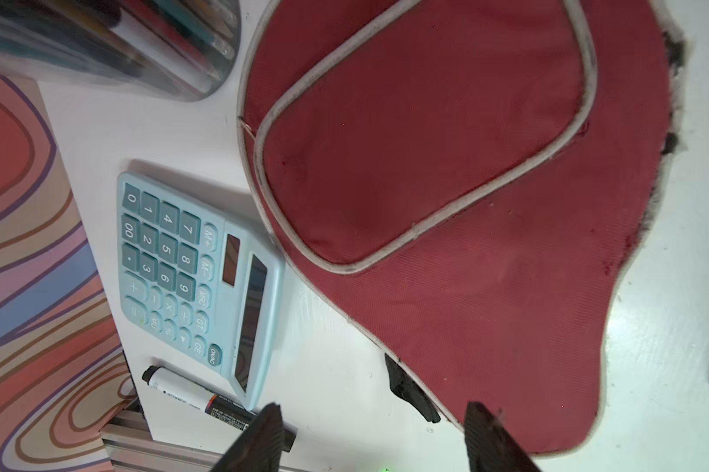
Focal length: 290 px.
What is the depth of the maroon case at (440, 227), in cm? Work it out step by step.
Physical size ~ 21.9 cm
Edges: (270, 227), (646, 227)
Size in pixels = 646 - 270 = 376 px
Depth = focal length * physical size / size in pixels = 290 * 21.9 / 376 = 16.9 cm
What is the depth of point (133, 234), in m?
0.215
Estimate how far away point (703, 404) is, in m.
0.182
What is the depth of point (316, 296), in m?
0.215
